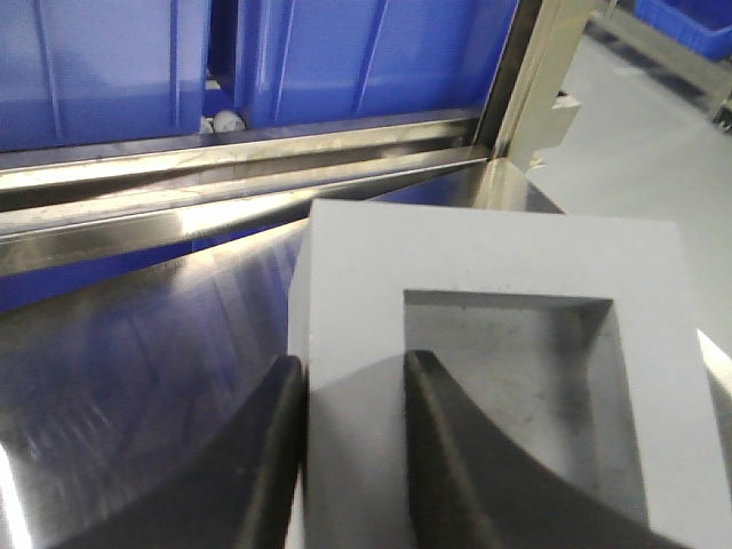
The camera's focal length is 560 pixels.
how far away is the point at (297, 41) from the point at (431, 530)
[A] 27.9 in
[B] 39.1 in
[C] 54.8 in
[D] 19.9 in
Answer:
D
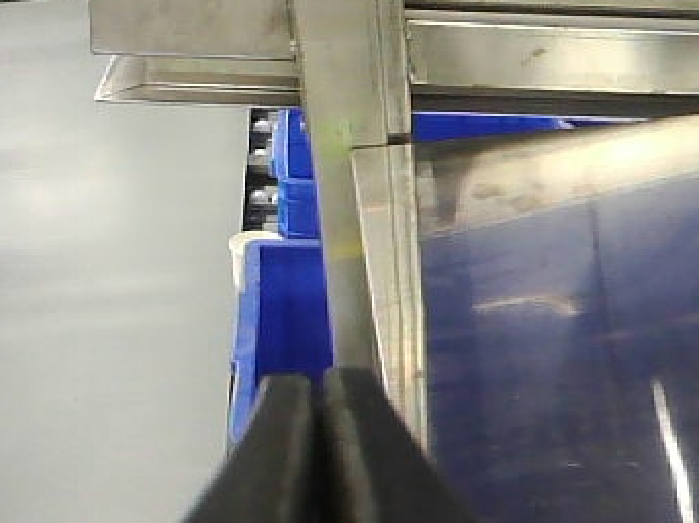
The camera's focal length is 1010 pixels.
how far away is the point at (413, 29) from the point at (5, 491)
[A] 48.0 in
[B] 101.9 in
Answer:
A
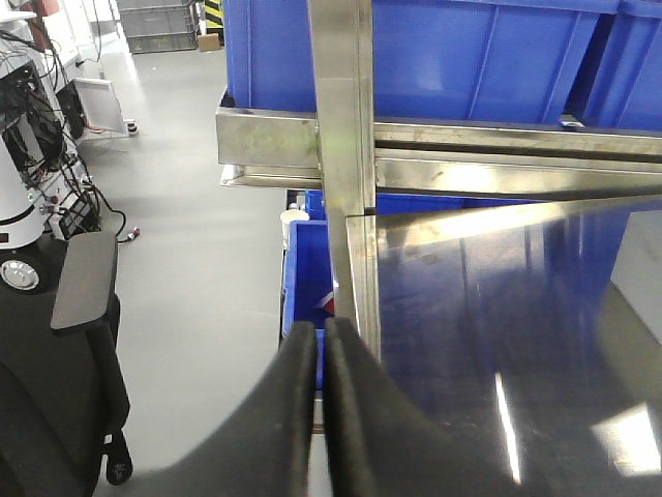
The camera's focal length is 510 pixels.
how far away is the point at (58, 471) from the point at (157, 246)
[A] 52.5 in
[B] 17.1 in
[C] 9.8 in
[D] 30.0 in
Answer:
A
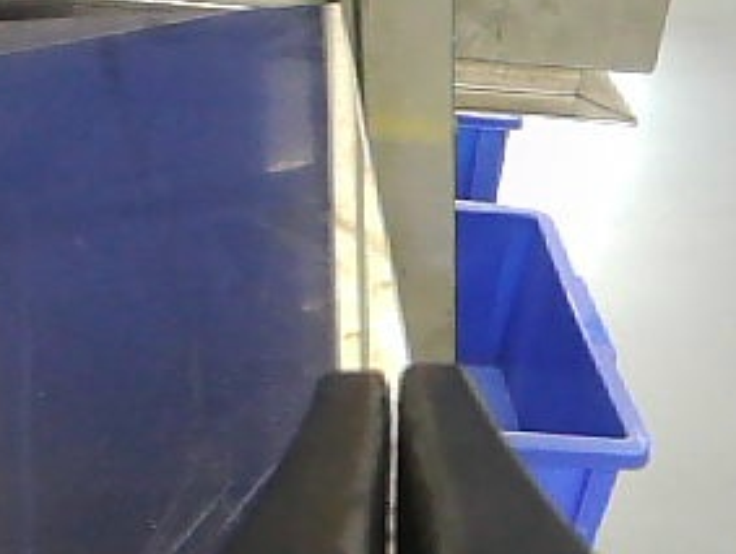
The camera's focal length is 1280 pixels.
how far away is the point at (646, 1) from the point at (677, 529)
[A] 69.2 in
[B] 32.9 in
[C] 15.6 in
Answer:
B
